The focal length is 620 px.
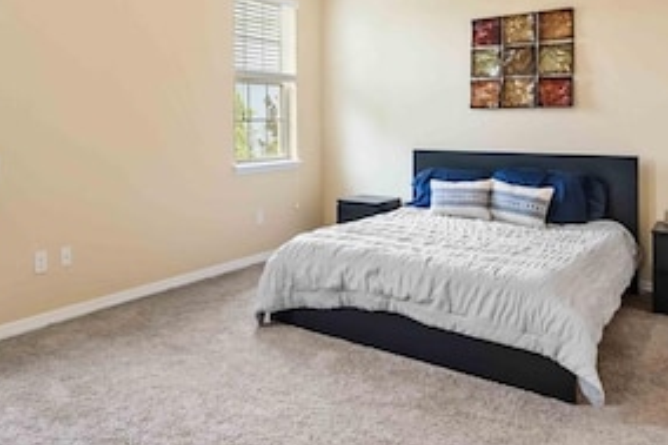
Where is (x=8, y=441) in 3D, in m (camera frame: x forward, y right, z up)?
(2.33, -1.23, -0.81)

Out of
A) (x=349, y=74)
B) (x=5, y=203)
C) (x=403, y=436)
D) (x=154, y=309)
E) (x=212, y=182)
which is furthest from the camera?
(x=349, y=74)

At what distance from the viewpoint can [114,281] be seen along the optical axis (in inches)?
156

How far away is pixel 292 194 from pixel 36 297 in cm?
258

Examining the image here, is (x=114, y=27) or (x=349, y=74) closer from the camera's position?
(x=114, y=27)

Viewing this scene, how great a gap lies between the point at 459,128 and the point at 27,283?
11.3 ft

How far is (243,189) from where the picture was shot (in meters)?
5.00

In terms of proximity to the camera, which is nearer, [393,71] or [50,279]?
[50,279]

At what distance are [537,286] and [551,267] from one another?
11.5 inches

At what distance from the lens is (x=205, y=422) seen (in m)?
2.59

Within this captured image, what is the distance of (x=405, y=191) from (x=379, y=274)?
7.54 feet

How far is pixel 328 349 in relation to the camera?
3.38 meters

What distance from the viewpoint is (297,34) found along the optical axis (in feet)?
17.9

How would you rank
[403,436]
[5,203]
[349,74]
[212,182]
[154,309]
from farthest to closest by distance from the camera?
[349,74], [212,182], [154,309], [5,203], [403,436]

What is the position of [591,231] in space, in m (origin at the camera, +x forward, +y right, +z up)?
(4.15, 1.54, -0.01)

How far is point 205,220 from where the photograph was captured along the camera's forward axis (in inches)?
183

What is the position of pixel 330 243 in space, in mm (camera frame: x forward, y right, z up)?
(3539, -44, -95)

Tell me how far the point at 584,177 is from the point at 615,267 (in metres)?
0.99

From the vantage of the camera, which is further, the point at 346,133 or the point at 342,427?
the point at 346,133

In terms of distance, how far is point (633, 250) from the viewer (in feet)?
14.4

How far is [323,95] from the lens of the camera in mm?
5825

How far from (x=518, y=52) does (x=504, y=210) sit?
4.19ft

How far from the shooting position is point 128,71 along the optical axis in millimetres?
3851
